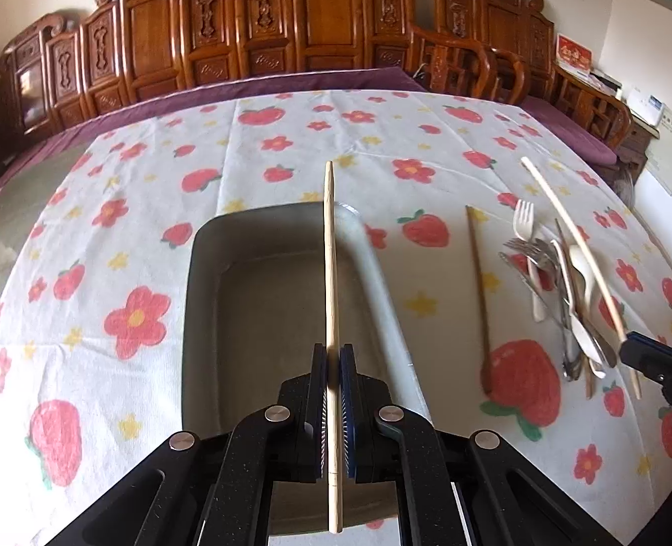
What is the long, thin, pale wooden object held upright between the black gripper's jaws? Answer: A wooden chopstick or stick
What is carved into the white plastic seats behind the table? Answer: The seats are brown carved wood, not white plastic.
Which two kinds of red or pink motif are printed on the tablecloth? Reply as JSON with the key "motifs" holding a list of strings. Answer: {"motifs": ["strawberries", "flowers"]}
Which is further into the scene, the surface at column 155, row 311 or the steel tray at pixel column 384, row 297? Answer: The surface at column 155, row 311.
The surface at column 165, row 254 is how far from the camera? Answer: Around 265 millimeters.
